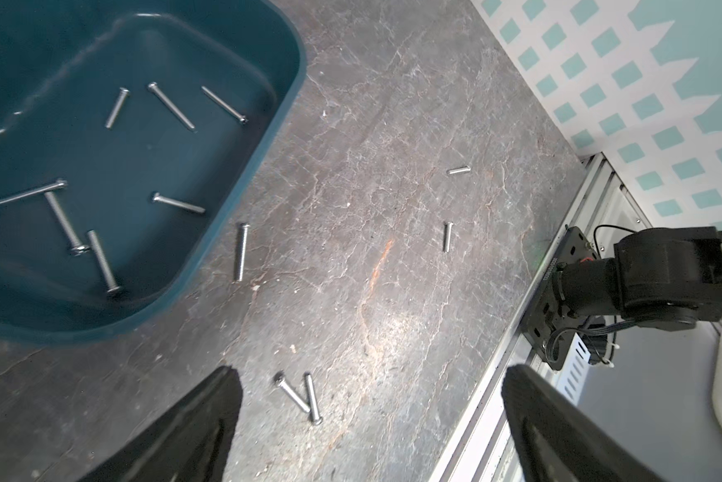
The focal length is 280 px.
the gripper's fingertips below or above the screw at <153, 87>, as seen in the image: below
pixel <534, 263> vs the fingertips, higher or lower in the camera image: higher
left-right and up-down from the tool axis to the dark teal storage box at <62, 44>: 214 mm left, 107 mm up
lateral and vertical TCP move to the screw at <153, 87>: 170 mm left, 81 mm up
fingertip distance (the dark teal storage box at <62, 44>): 290 mm
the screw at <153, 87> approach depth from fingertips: 180 mm
